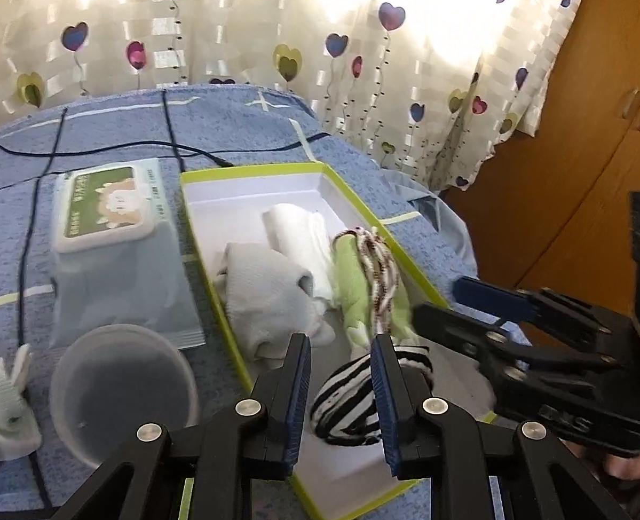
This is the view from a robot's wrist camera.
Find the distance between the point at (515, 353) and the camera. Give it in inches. ~4.7 in
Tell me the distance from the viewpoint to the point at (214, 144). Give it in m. ~0.376 m
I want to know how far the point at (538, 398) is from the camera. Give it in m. ~0.097 m
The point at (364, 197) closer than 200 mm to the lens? No
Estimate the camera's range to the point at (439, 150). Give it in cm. ~84.1 cm
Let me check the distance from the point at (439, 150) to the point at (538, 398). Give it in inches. ~34.0 in
